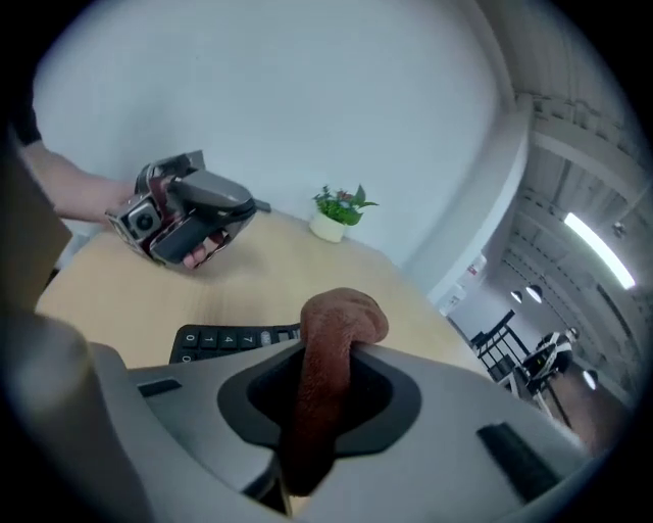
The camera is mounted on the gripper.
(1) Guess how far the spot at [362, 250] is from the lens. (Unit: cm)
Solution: approx. 69.5 cm
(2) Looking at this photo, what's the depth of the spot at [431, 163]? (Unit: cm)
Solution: approx. 67.1 cm
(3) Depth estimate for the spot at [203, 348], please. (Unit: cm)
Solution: approx. 9.8 cm
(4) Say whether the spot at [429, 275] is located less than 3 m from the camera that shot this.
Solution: yes
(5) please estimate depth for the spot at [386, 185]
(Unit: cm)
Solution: approx. 67.0 cm
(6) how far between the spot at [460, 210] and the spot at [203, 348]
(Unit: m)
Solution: approx. 1.503 m
